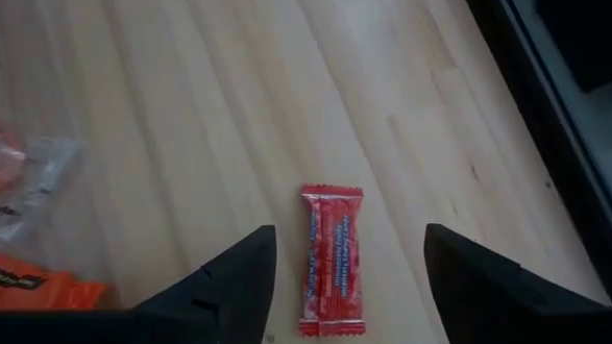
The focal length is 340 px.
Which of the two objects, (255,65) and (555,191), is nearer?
(255,65)

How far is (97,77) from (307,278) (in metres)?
0.12

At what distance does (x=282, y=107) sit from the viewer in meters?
0.16

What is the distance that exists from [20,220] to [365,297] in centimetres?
13.2

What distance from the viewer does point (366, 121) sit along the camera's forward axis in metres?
0.18

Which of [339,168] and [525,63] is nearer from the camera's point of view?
[339,168]

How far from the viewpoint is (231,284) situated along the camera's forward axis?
0.07 meters

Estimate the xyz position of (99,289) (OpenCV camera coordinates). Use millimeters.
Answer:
(-67, 38, 109)

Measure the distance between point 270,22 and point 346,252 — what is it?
0.12 meters

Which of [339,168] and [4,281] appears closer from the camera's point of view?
[4,281]

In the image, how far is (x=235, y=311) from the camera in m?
0.07

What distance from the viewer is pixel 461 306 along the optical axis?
0.259ft

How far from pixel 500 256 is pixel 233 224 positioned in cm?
9.6

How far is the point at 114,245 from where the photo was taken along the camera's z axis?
0.393 ft

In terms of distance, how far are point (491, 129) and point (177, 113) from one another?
18.4cm

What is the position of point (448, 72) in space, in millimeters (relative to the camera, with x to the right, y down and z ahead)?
(90, -62, 212)

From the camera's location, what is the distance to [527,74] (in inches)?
8.63

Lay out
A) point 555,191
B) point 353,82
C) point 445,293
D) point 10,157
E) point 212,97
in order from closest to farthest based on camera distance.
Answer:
point 445,293
point 10,157
point 212,97
point 353,82
point 555,191

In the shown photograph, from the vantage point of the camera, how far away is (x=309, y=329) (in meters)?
0.13

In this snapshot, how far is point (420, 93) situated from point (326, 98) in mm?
63

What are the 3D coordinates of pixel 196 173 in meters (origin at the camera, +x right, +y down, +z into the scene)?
(-0.044, 0.001, 0.138)

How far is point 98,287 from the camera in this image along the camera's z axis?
11.0 cm

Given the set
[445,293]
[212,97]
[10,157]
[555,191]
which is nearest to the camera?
[445,293]
